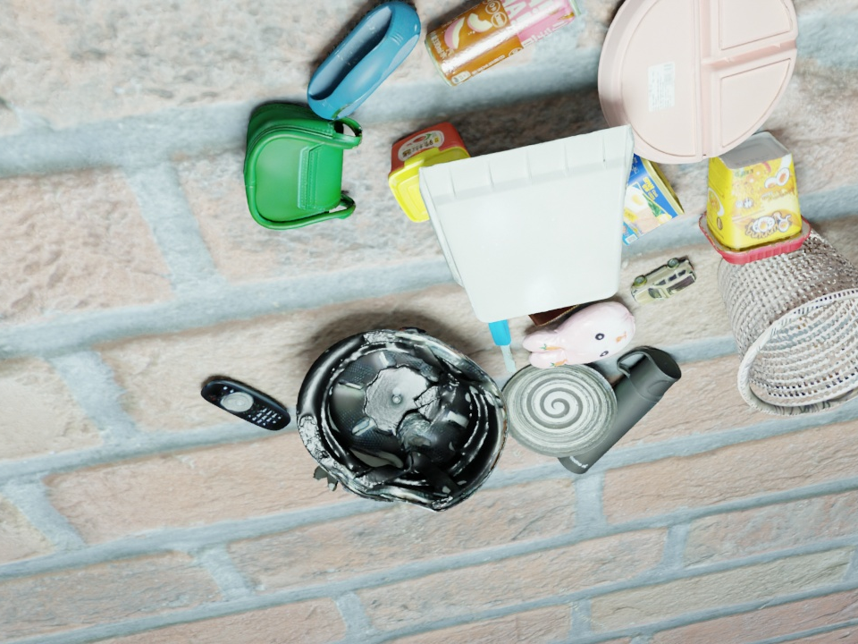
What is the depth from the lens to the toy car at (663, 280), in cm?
111.9
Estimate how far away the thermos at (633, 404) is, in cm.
128.4
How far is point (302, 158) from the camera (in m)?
0.835
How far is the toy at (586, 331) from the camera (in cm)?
115.0
